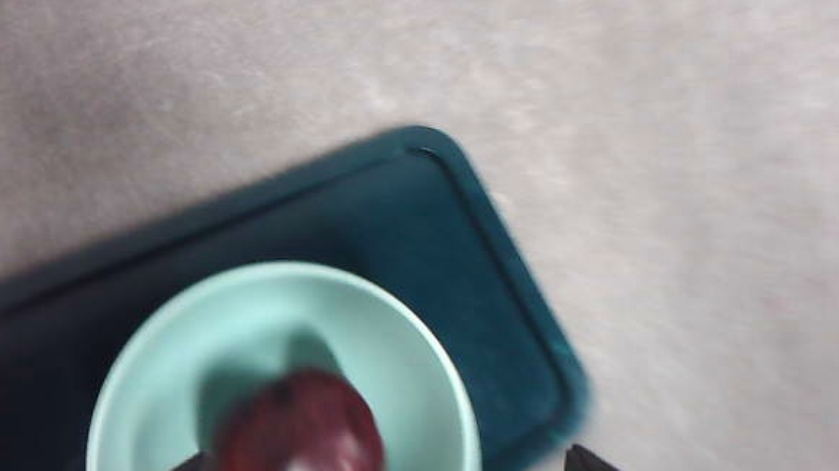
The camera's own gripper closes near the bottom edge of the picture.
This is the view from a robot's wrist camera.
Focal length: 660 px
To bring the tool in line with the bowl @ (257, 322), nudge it left.
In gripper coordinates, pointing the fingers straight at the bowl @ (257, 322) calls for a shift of 5.6 cm left and 2.7 cm down.
